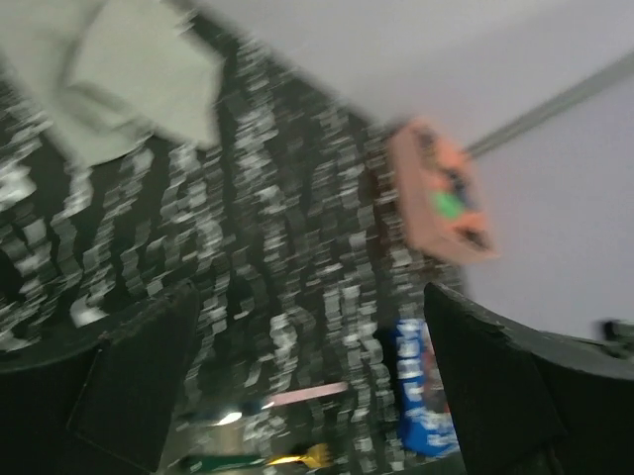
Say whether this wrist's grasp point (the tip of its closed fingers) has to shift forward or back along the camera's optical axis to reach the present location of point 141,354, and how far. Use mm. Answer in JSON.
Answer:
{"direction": "back", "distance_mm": 49}

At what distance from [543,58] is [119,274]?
0.880 meters

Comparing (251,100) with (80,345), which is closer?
(80,345)

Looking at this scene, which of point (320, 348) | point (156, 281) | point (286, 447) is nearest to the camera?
point (156, 281)

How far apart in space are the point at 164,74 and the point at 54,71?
120 millimetres

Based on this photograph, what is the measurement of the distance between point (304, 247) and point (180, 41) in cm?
33.7

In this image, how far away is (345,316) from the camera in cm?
57.4

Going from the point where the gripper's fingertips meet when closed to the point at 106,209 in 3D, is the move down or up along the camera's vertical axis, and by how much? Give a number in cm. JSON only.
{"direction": "up", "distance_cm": 5.1}

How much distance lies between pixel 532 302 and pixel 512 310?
1.78 inches

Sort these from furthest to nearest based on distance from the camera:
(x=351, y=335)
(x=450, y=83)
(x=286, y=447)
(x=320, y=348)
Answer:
(x=450, y=83) → (x=351, y=335) → (x=320, y=348) → (x=286, y=447)

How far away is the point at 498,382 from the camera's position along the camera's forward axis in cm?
8.9

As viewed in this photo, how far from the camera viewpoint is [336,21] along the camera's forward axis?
670 millimetres

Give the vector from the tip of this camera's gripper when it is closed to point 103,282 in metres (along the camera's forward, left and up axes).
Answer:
(0.210, 0.199, -0.019)

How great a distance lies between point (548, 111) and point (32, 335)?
1045 millimetres

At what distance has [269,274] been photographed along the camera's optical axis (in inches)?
19.79

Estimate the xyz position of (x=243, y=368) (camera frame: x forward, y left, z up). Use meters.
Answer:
(0.426, 0.083, -0.141)

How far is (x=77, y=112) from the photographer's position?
403 millimetres

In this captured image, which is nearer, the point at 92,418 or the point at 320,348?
the point at 92,418

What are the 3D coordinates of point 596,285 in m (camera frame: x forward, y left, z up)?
(0.765, -0.557, -0.089)

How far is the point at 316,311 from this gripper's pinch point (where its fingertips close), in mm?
396

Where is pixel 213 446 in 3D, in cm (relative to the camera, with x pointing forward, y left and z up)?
(37.2, 10.2, -20.0)

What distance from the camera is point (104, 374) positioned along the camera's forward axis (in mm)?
83

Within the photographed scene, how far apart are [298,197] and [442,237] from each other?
0.334 meters

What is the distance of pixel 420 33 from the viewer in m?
0.709

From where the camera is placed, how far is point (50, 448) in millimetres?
69

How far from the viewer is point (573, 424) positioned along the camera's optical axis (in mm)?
64
